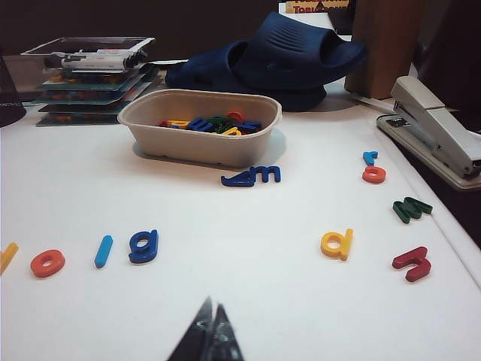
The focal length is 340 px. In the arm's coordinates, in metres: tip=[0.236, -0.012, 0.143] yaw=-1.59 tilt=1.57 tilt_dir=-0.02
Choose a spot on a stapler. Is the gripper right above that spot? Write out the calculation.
Stapler: at (436, 127)
Going straight down, the gripper lands: below the picture
Offset right in the picture ~ 0.198 m
Offset up in the picture ~ 0.275 m
Picture right, in the arm's axes = (cos(yaw), sin(yaw)) = (cos(-1.59), sin(-1.59)) = (-0.019, -1.000)
Picture up, in the arm's axes = (-sin(yaw), cos(yaw)) = (1.000, -0.019)
Move = offset right * picture right + offset up * picture up = 0.198 * (-0.019, -1.000) + 0.275 * (1.000, -0.019) = (0.271, -0.203) m
Target = tip + move = (0.236, -0.012) + (0.271, -0.203) = (0.507, -0.215) m
Distance to move = sqrt(0.271**2 + (-0.203)**2) = 0.339 m
Lined up (within 0.02 m)? 0.339 >= 0.02, so no
